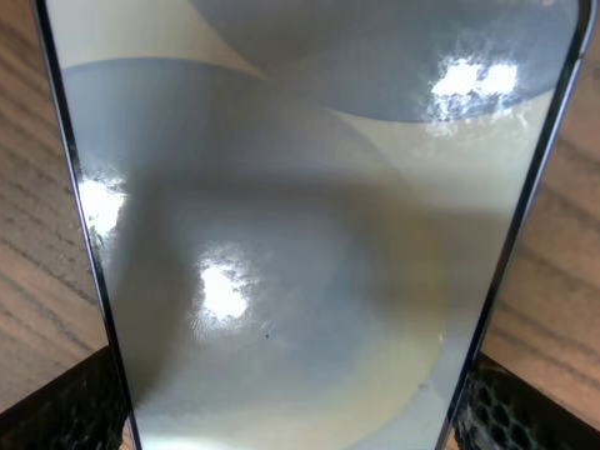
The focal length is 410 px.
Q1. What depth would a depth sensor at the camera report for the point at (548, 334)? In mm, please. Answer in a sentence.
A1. The picture puts the point at (548, 334) at a depth of 91 mm.

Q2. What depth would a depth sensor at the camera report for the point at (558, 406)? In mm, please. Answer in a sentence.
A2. The picture puts the point at (558, 406) at a depth of 68 mm.

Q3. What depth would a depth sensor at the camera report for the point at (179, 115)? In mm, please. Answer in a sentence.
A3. The picture puts the point at (179, 115) at a depth of 66 mm.

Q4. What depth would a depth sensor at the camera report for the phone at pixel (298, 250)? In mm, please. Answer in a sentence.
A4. The picture puts the phone at pixel (298, 250) at a depth of 77 mm.

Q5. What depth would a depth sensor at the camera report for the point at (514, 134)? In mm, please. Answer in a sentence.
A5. The picture puts the point at (514, 134) at a depth of 67 mm.

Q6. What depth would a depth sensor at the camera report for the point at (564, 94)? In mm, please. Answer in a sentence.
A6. The picture puts the point at (564, 94) at a depth of 65 mm.

